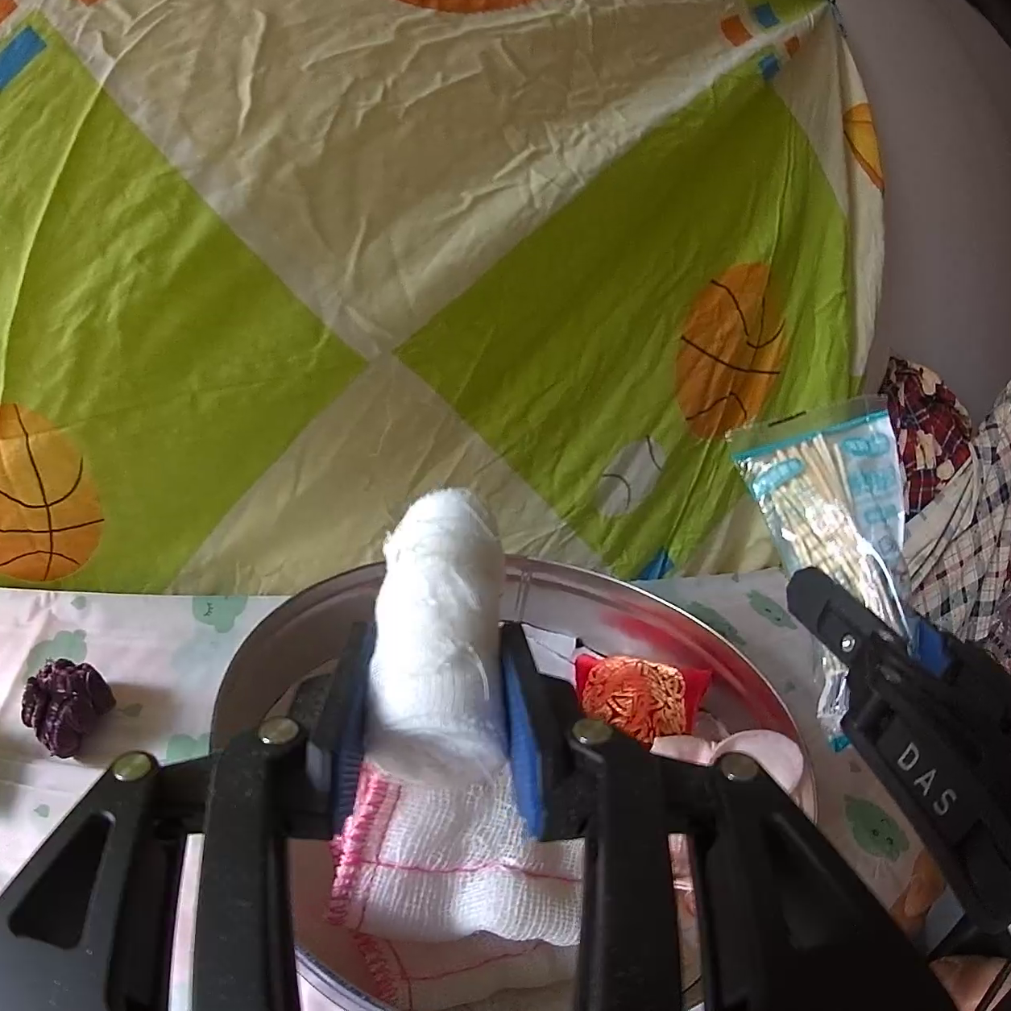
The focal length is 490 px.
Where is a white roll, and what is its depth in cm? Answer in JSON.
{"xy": [433, 725], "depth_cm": 8.8}
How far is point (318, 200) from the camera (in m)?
0.218
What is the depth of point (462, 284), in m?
0.267
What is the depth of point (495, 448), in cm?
34.8
